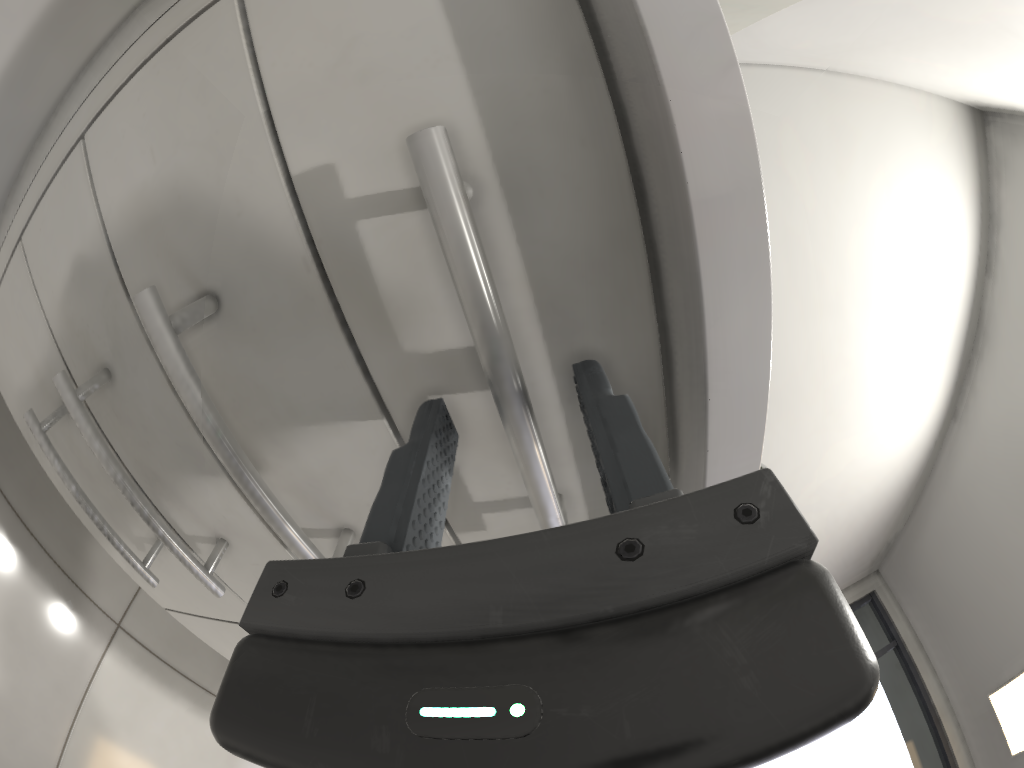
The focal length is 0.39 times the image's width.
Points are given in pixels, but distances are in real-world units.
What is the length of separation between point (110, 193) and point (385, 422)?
212mm

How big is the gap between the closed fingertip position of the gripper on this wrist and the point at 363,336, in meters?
0.072

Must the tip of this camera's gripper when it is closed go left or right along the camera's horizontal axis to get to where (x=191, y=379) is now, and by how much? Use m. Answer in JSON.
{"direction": "left", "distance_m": 0.136}

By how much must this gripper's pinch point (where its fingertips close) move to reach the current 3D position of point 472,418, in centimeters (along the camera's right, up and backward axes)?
(-1.9, -0.9, -3.0)

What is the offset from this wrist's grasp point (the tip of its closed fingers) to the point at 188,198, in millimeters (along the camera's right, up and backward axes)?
(-152, 94, 27)

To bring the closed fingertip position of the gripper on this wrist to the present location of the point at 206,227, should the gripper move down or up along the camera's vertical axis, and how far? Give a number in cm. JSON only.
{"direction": "up", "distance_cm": 8.0}

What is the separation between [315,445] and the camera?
0.193 metres

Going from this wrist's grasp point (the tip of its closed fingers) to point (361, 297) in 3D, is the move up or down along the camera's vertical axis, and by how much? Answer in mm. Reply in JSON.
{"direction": "up", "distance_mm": 43}

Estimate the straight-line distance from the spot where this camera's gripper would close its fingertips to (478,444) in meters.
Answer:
0.047

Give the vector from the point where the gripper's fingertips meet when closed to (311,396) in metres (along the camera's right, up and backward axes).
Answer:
(-0.099, 0.001, -0.024)

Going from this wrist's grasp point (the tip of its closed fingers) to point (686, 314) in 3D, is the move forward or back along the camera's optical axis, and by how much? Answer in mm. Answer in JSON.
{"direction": "back", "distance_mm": 20}

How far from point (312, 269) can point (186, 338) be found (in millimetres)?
94

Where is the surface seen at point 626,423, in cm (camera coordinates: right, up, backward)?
(3.2, -1.1, -10.6)

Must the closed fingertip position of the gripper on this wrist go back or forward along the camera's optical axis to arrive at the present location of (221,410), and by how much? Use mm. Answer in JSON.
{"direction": "forward", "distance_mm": 28}

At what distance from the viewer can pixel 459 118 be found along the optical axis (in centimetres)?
12.2

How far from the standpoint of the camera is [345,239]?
0.143 m

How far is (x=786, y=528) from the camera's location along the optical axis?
0.049m

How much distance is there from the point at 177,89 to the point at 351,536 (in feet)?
0.884

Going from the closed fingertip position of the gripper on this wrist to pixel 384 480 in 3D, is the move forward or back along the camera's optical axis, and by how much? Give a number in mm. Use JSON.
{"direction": "back", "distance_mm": 40}

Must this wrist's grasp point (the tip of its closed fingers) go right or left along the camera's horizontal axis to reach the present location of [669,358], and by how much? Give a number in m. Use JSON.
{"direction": "right", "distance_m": 0.072}
